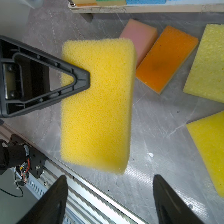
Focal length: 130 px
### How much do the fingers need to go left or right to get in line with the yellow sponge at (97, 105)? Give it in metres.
0.010 m to the left

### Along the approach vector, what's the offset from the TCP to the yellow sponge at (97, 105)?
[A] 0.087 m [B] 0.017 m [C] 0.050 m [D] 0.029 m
[C]

